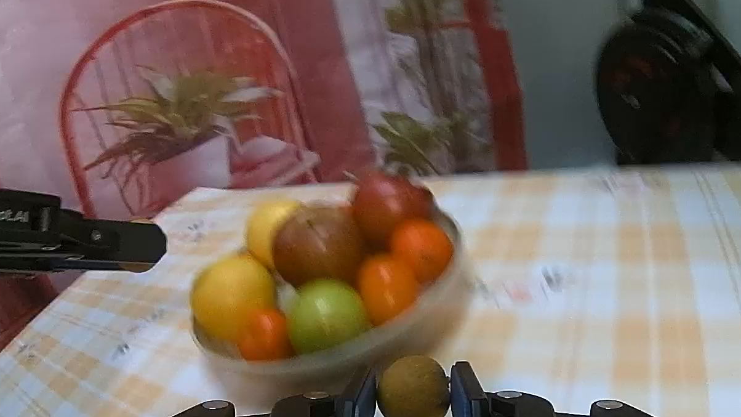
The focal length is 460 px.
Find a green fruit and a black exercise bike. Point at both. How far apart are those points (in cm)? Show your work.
Green fruit: pixel (327, 317), depth ≈ 23.0 cm
Black exercise bike: pixel (711, 83), depth ≈ 90.4 cm
Offset across the image ≈ 92.6 cm
Depth offset = 90.4 − 23.0 = 67.4 cm
Distance = √(offset across the image² + depth offset²) = √(92.6² + 67.4²) = 114.5 cm
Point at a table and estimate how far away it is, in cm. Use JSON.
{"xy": [680, 305], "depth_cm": 22.8}
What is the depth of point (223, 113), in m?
0.68
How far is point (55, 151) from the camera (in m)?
0.54
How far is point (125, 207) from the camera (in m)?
0.65
